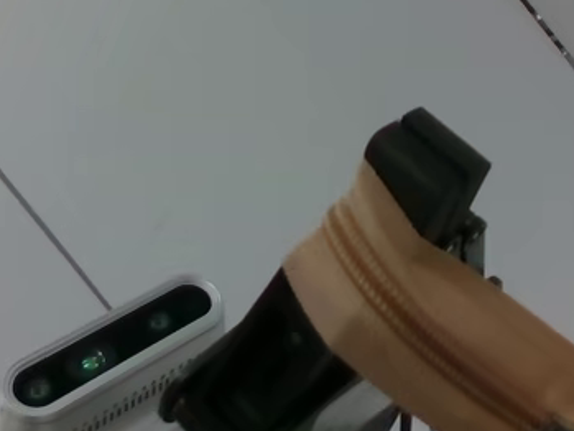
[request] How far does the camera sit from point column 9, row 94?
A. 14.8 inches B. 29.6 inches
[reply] B. 29.6 inches
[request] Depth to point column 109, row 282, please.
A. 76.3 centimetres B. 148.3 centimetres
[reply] A. 76.3 centimetres
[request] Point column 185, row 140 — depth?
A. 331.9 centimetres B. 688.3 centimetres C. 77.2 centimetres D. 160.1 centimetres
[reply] C. 77.2 centimetres
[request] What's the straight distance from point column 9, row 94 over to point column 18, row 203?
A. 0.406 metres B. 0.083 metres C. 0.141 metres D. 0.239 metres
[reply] B. 0.083 metres
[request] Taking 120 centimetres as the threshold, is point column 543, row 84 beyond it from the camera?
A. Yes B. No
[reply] B. No
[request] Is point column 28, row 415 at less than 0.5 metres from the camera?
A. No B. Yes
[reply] B. Yes
